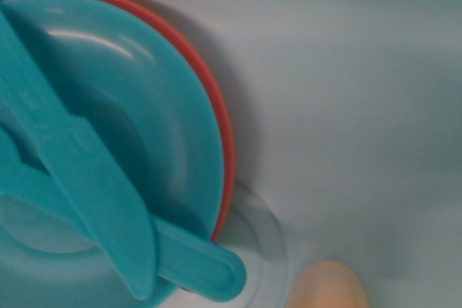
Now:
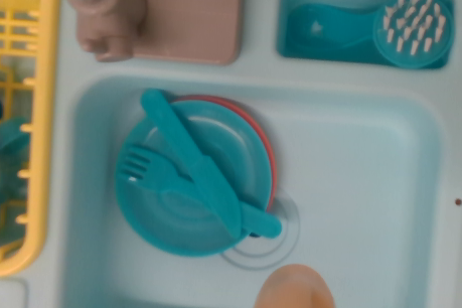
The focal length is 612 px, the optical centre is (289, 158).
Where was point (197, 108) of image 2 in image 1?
[64, 11]
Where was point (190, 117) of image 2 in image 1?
[50, 31]
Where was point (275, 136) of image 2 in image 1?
[235, 78]
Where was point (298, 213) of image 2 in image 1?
[284, 242]
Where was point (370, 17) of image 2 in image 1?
out of view
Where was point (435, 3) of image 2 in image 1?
out of view
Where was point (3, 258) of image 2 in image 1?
out of view
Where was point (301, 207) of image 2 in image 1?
[290, 229]
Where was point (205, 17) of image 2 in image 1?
out of view
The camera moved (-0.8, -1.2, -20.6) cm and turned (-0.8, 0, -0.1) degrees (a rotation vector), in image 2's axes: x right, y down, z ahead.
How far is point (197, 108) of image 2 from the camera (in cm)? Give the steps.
Same point in image 1: (64, 11)
Lens distortion: small
Without the rotation = (64, 11) rotated by (0.8, 0, 0.1) degrees = (63, 2)
Shift in x = 63 - 197 = -134 px
Pixels from centre = 63 - 289 = -226 px
Depth = (focal length * move right - pixels from centre * move ahead) / shift = (612 * (-0.8) - (-226) * (-20.6)) / (-134) = (-489.6 - 4655.6) / (-134) = -5145.2 / (-134) = 38.4 cm
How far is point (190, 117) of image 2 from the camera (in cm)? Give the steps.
Same point in image 1: (50, 31)
Lens distortion: small
Without the rotation = (50, 31) rotated by (0.8, 0, 0.1) degrees = (50, 22)
Shift in x = 50 - 190 = -140 px
Pixels from centre = 50 - 289 = -239 px
Depth = (focal length * move right - pixels from centre * move ahead) / shift = (612 * (-0.8) - (-239) * (-20.6)) / (-140) = (-489.6 - 4923.4) / (-140) = -5413 / (-140) = 38.7 cm
